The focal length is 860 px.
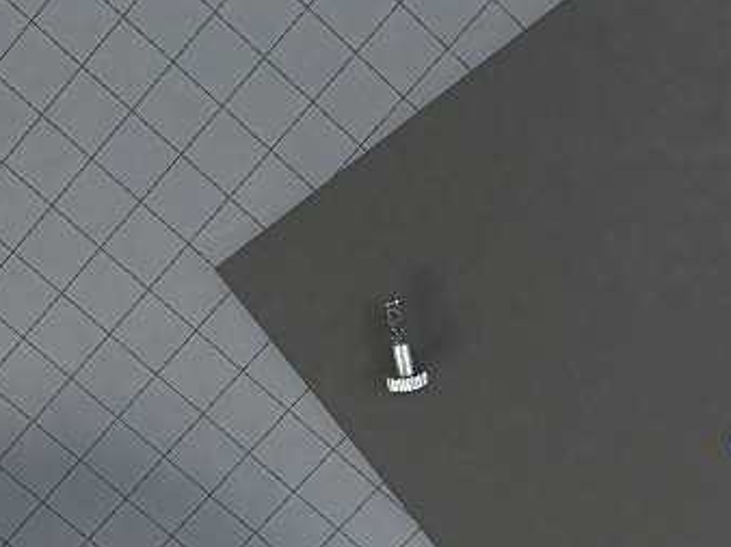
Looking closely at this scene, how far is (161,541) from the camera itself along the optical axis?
0.328 meters

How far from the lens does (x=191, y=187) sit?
0.308 metres

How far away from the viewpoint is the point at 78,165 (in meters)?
0.308

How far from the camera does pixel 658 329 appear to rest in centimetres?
30.7

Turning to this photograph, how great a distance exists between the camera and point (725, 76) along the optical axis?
29.4cm

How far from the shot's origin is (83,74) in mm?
304

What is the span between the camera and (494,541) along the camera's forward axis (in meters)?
0.321

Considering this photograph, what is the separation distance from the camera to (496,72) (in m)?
0.297
